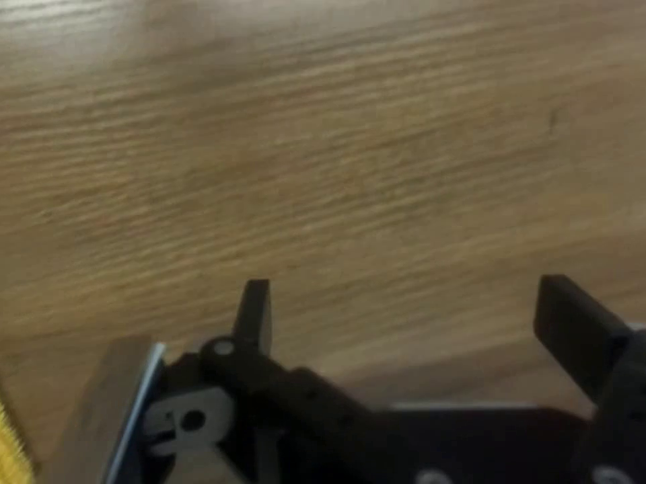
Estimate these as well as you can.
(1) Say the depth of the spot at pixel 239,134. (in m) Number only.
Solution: 0.189
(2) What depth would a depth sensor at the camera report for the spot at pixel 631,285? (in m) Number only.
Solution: 0.223
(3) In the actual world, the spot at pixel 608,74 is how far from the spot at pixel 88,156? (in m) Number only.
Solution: 0.207
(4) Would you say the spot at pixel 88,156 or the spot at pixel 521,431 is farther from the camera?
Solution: spot at pixel 88,156
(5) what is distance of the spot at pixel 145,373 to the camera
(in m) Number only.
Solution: 0.103
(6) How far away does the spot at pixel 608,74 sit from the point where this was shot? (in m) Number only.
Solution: 0.200
